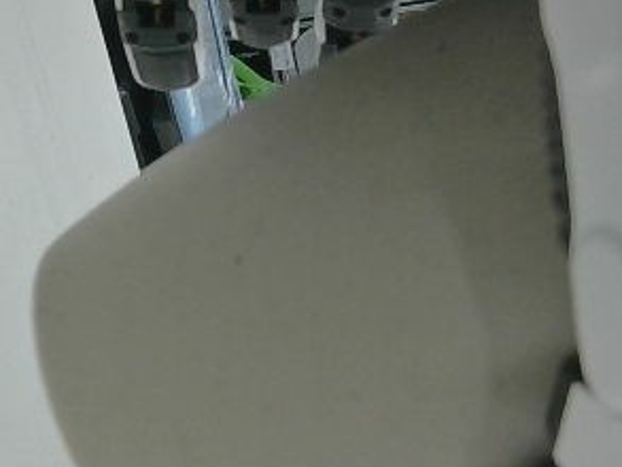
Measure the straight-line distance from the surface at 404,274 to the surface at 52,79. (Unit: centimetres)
About 41.8cm
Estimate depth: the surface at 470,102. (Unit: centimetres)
About 11.5cm
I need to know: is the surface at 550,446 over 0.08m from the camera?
Yes
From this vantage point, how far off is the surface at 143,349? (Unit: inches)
About 5.0in
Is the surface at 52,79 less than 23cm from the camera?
No
